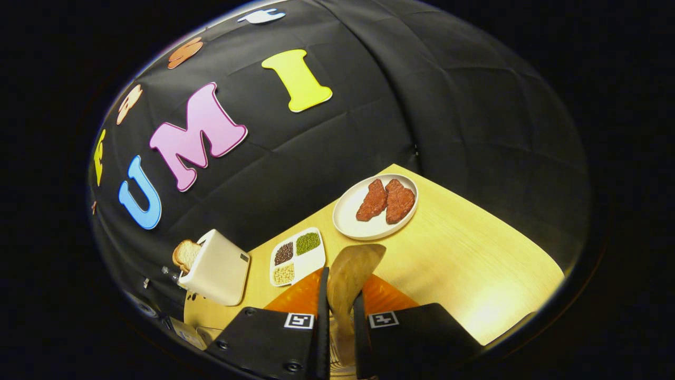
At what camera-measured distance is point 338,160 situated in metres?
0.62

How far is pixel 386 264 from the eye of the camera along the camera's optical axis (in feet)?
0.86

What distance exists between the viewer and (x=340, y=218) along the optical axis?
404 mm

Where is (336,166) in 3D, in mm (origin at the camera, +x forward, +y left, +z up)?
(625, 9, 117)

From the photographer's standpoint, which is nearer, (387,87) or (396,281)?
(396,281)

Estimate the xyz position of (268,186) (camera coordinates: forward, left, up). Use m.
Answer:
(0.551, 0.244, 0.030)

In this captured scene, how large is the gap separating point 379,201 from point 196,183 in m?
0.60

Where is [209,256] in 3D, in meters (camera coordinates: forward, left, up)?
(0.311, 0.332, -0.181)

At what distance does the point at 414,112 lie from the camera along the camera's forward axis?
1.915 ft

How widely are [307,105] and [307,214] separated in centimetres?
45.8

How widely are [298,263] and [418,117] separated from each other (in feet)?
2.41

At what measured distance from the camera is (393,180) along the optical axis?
39.0 cm

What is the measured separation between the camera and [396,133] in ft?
2.23

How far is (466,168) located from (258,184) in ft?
2.77

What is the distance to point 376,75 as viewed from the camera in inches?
21.35

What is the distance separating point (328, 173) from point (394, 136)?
0.35 metres

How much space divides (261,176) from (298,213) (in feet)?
0.70

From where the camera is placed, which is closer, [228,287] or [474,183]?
[228,287]

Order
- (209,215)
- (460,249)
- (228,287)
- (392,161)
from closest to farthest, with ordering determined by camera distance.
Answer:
(460,249)
(228,287)
(209,215)
(392,161)

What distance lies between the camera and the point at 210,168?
44.5 centimetres

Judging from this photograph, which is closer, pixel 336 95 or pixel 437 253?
pixel 437 253

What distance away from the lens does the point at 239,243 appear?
0.57 meters

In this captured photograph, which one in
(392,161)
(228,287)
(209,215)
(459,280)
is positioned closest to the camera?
(459,280)
